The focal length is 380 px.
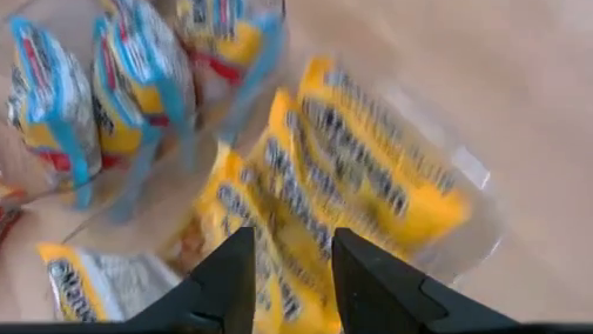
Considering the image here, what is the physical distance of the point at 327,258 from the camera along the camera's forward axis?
0.230 meters

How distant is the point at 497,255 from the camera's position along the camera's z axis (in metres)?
0.278

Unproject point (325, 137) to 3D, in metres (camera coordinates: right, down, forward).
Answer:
(0.017, -0.018, 0.241)

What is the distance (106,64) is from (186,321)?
318 millimetres

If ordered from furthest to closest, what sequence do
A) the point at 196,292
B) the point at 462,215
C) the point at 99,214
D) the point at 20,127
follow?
1. the point at 99,214
2. the point at 20,127
3. the point at 462,215
4. the point at 196,292

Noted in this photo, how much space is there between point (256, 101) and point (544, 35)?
239 millimetres

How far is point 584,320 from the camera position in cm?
25.4

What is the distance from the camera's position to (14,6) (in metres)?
0.505

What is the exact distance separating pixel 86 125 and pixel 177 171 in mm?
98

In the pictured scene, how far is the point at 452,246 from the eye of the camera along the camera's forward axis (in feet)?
0.935

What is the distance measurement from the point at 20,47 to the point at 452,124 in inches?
13.88

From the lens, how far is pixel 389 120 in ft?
0.731

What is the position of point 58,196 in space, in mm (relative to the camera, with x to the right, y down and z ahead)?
(-196, 24, 297)

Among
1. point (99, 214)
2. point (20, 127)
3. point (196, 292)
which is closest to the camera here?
point (196, 292)

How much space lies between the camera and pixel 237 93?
325mm

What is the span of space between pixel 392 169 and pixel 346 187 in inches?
1.19

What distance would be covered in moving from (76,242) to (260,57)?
0.808ft

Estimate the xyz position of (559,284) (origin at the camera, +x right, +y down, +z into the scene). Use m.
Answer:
(0.173, 0.077, 0.264)

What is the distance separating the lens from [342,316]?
0.321 ft

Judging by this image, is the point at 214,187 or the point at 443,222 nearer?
the point at 443,222

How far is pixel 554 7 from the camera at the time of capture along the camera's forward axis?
0.337 metres

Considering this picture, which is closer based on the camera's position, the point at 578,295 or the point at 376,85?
the point at 578,295

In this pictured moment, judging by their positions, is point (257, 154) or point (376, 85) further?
point (376, 85)
